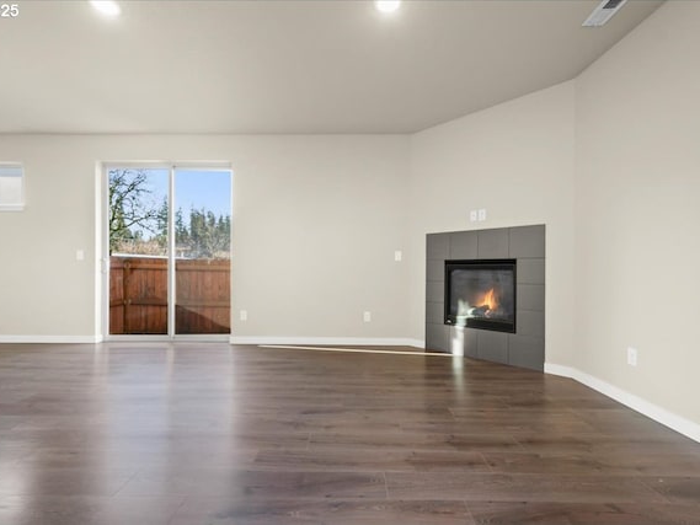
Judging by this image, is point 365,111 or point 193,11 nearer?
point 193,11

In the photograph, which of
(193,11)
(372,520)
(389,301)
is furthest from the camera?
(389,301)

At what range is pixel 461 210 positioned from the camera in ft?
16.0

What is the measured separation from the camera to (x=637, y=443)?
236 cm

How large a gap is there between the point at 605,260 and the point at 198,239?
15.6 ft

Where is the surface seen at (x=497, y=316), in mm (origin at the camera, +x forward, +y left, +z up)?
(4608, -1601, -587)

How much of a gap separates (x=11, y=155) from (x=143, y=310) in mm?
2600

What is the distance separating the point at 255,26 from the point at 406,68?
1.32 m

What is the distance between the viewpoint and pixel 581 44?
3254 millimetres

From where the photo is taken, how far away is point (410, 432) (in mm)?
2486

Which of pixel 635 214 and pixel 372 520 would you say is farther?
pixel 635 214

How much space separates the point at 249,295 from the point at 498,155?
3.44 m

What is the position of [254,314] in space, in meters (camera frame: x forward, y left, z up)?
(5.55, 1.24, -0.67)

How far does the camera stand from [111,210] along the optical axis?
19.2 ft

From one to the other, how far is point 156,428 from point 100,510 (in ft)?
2.91

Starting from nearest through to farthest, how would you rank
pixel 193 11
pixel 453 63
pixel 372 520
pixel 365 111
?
1. pixel 372 520
2. pixel 193 11
3. pixel 453 63
4. pixel 365 111

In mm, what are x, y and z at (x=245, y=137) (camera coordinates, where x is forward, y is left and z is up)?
(5577, 1359, 1633)

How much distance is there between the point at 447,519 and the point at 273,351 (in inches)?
145

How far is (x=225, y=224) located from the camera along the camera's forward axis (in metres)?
5.76

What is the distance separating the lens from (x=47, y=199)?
5619mm

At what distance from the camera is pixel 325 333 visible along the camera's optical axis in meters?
5.50

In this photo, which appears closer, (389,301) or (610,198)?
(610,198)

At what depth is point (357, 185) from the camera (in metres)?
5.54
